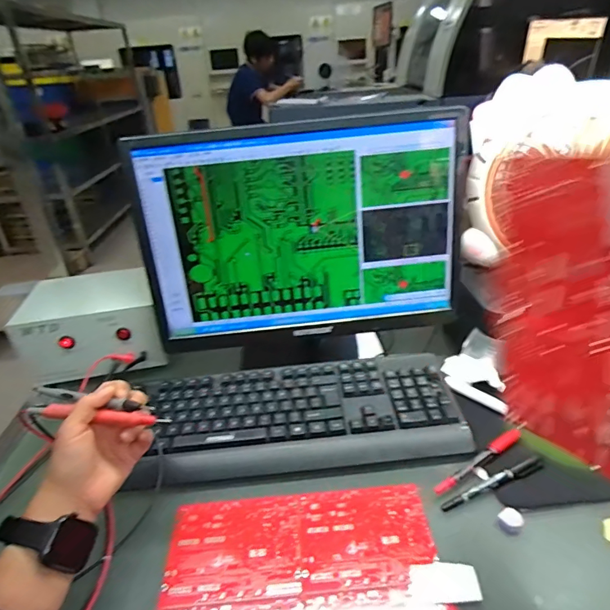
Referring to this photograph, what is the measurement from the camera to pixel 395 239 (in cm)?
58.6

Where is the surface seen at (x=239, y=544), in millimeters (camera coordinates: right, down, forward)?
(-65, 237, 430)

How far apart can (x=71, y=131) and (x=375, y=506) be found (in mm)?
1891

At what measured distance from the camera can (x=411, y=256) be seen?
59.4 centimetres

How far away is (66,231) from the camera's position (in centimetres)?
194.0

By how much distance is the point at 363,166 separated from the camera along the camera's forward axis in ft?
1.794

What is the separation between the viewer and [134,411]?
16.33 inches

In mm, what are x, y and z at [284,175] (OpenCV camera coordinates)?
(-26, -161, 542)

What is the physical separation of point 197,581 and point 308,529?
0.372 ft

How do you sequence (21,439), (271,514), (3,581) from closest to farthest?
(3,581)
(271,514)
(21,439)

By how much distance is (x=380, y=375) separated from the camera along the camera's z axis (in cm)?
58.0

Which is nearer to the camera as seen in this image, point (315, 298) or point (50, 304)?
point (315, 298)

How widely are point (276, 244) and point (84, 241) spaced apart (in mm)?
1826

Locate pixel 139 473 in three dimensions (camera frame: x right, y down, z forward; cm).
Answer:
(-18.4, 18.8, 48.5)

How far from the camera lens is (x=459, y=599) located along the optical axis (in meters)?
0.371

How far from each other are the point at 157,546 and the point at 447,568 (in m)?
0.282

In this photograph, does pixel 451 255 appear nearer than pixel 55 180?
Yes

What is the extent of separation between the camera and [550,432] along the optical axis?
0.383 metres

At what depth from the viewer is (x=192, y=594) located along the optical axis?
0.391m

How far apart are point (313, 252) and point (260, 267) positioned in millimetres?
75

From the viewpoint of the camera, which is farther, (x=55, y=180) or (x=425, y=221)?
(x=55, y=180)

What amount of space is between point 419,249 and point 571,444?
11.96 inches

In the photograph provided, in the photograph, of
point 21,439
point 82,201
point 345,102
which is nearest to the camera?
point 21,439
